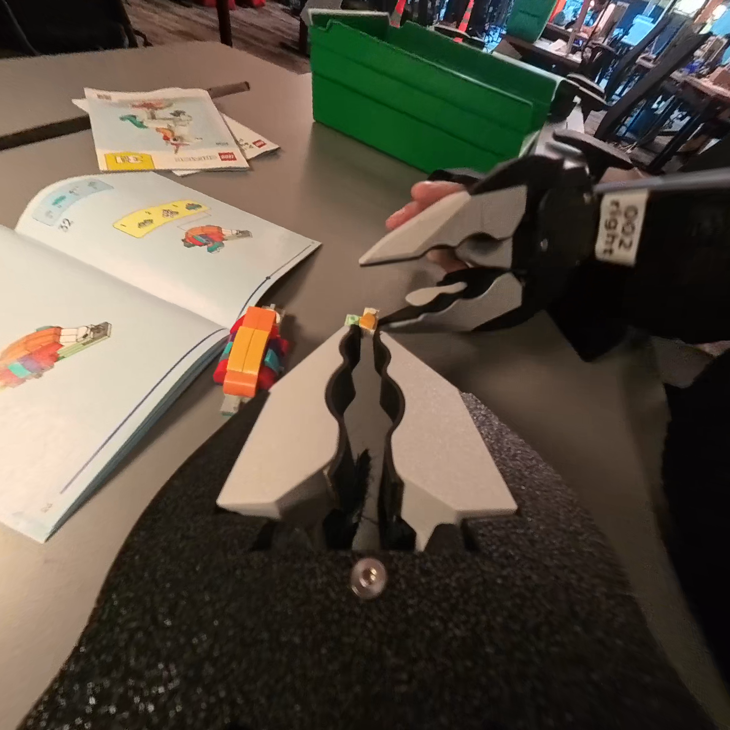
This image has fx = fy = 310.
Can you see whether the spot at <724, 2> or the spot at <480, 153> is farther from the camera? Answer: the spot at <724, 2>
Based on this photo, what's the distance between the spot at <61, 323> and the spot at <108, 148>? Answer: 229 mm
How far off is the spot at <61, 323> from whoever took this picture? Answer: 164 mm
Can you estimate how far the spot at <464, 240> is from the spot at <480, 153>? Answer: 285 mm
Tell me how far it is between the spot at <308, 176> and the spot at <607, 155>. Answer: 997 mm
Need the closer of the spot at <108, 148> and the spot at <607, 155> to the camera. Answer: the spot at <108, 148>
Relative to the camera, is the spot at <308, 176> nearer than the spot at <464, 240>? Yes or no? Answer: no
